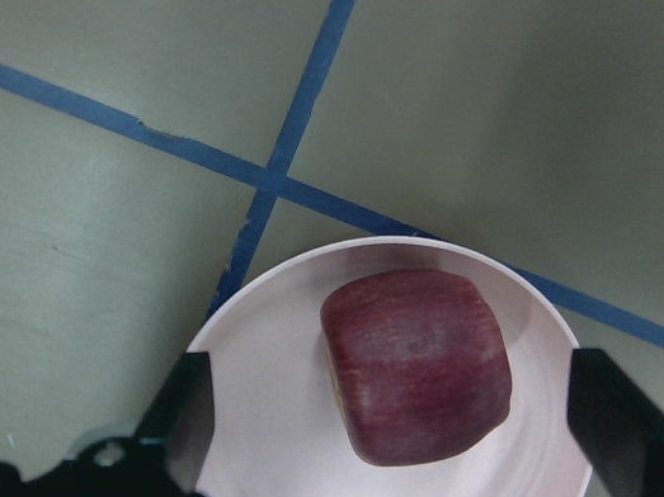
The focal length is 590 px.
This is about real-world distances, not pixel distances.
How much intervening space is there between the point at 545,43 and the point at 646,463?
0.658 feet

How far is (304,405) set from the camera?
283 mm

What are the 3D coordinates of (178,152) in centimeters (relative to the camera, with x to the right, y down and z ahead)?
(-6.7, -4.2, 25.8)

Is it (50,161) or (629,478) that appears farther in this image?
(50,161)

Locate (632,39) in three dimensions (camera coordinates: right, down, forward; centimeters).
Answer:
(13.4, -9.3, 25.8)

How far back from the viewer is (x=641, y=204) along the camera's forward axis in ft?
0.903

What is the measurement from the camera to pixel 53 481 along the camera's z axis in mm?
102

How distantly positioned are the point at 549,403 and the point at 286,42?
0.203m

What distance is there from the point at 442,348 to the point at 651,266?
0.452 feet

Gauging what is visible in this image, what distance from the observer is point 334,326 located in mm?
221

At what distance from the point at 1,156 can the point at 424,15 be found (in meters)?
0.190

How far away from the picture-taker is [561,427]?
0.278 meters

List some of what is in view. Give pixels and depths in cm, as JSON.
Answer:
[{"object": "apple", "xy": [417, 364], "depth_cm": 20.9}, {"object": "plate", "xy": [258, 430], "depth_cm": 28.4}]

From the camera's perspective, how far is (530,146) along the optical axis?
0.266m

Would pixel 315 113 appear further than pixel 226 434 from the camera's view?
No

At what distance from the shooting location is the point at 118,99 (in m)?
0.251

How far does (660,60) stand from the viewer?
26.1 cm

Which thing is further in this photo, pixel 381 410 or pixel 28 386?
pixel 28 386
